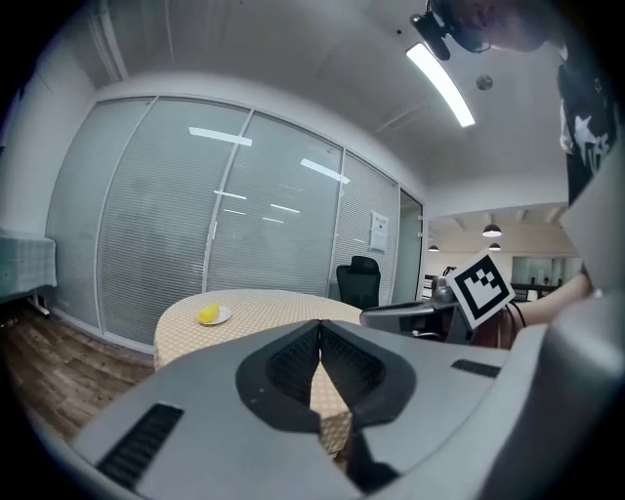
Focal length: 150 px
[request] Please report how much more distance separates the camera from the point at (412,255) than from the point at (371,241). Measure in m.
[reply] Around 0.67 metres.
[request] Which is further into the scene, the point at (273,170) or the point at (397,273)?
[reply] The point at (397,273).
[request] Would you say the point at (348,212) sits under 3 metres away from the camera? Yes or no?
[reply] Yes.
[request] Distance of the point at (384,261) from the lens in m?
[reply] Around 1.79 metres.
[request] From this vantage point, how far off is the point at (276,209) in m?
[reply] Around 1.19 metres.
